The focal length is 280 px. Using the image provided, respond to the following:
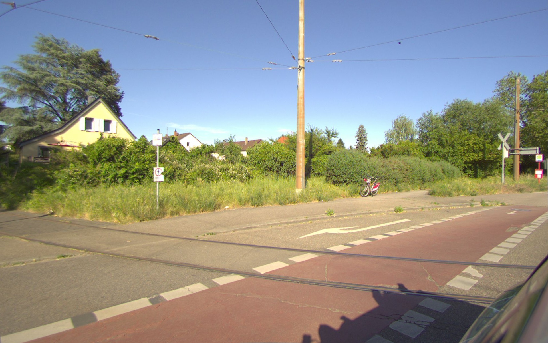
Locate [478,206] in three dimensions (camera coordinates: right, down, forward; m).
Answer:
(9.86, 1.74, 13.45)

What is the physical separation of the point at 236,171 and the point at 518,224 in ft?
38.0

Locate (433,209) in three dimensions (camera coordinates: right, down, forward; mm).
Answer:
(6932, 1698, 12058)

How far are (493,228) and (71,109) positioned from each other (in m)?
45.8

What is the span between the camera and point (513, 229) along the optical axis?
757cm

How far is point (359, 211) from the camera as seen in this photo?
1029 centimetres

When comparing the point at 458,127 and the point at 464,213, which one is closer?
the point at 464,213

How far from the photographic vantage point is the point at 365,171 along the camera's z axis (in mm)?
16329

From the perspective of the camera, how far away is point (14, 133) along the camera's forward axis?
31959 mm

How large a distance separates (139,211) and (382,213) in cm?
826

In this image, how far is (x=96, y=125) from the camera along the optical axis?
96.8ft

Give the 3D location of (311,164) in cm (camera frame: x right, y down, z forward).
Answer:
(298, -24, 2047)

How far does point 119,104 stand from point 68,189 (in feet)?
123

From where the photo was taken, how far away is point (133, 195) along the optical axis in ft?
31.2

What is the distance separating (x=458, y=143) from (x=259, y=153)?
1026 inches

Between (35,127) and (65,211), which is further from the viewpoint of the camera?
(35,127)

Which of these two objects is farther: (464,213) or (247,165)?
(247,165)

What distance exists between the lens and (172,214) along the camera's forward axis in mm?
8657

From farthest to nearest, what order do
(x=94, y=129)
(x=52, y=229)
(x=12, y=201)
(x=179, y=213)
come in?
(x=94, y=129)
(x=12, y=201)
(x=179, y=213)
(x=52, y=229)

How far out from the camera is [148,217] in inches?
317

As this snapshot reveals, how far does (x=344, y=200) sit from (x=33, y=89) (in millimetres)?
37343

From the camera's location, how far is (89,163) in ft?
40.6

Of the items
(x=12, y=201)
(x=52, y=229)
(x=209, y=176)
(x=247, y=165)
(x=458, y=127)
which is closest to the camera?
(x=52, y=229)
